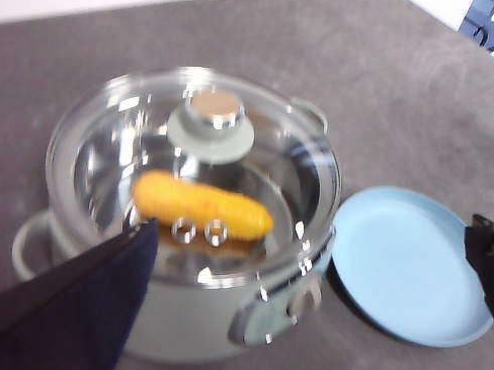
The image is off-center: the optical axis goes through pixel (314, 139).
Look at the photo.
**Compute the offset of the lid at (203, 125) from the fingertips (where they meet when closed) in the camera frame, x forward, y right, z down, in cm.**
(22.5, -8.6, -3.7)

**What is the position of the corn relative to the gripper's fingertip point, as x, y, z in cm with camera axes x forward, y right, z down?**
(27.9, -13.2, 2.7)

